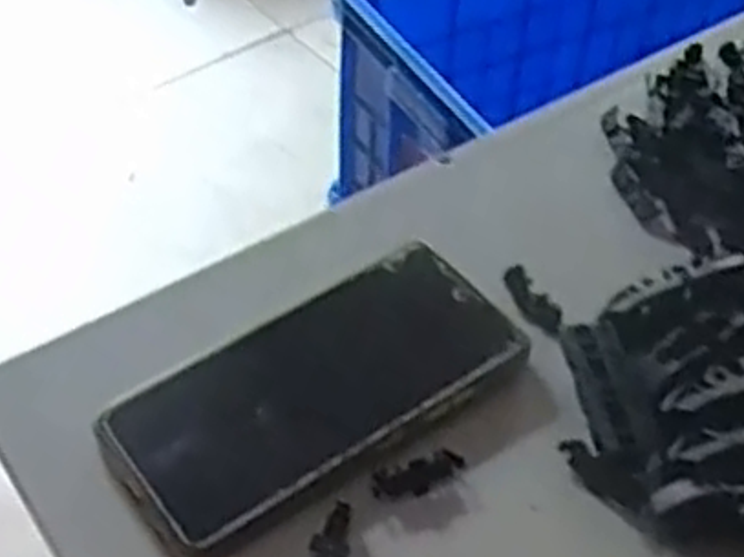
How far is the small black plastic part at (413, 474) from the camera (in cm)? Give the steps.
Edge pixels: (372, 493), (465, 461)
Physical size ~ 3.7 cm
Size in pixels = sqrt((465 - 372)**2 + (493 - 461)**2) = 98 px
Focal length ~ 1180 px
Distance = focal length * physical size / size in pixels = 1180 * 3.7 / 98 = 44.6 cm
